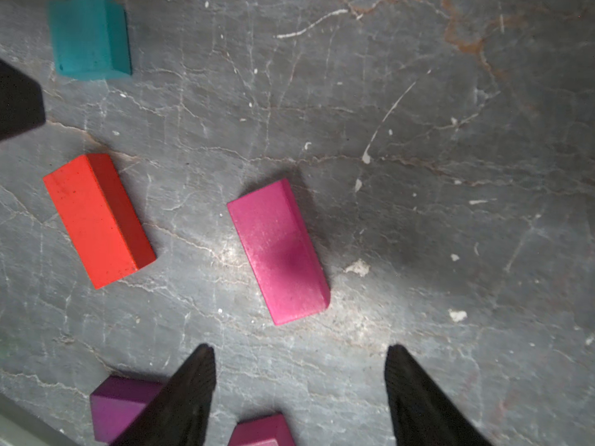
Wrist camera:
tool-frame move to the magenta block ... 14 mm to the left, 10 mm up and 42 mm forward
